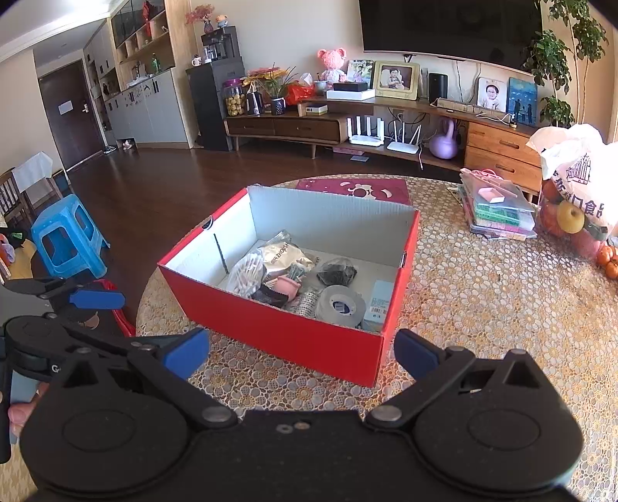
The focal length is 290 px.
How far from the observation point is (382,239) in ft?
1.348

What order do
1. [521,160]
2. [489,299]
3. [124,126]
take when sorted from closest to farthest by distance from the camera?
[489,299] → [521,160] → [124,126]

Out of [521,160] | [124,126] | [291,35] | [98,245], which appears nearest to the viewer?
[521,160]

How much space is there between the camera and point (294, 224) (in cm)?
46.9

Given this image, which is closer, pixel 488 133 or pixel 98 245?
pixel 488 133

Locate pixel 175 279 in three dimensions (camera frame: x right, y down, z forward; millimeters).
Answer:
(-156, 19, 327)

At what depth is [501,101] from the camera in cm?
126.8

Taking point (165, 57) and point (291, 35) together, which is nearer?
point (291, 35)

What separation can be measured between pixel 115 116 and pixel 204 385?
5.066 m

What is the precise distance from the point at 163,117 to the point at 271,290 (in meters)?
3.436

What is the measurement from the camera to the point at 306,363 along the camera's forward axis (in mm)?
314

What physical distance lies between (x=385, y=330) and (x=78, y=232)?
155.5cm

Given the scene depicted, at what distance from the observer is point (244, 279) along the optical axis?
1.240ft

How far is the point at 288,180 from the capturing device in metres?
1.892

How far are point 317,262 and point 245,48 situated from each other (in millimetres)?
2641

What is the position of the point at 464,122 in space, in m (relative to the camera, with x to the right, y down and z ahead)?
(0.944, -0.827, 1.351)

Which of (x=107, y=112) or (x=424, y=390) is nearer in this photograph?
(x=424, y=390)

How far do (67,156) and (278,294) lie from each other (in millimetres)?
5604

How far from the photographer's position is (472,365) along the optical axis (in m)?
0.075

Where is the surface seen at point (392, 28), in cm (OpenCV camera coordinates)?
(58.3, -153.5, 134.2)

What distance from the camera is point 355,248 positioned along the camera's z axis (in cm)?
44.4

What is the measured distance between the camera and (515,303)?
13.60 inches

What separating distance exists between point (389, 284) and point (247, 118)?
229.4cm
